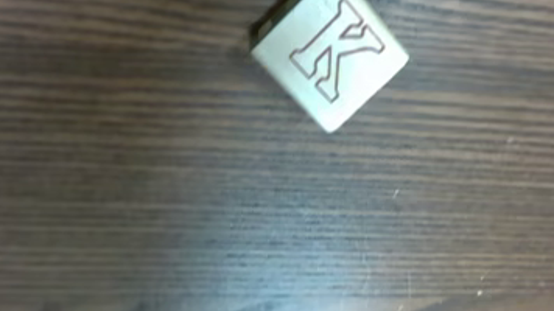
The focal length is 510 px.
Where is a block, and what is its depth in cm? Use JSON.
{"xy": [329, 52], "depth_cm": 12.7}
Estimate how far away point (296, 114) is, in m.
0.16
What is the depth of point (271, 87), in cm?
15.9
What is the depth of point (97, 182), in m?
0.17
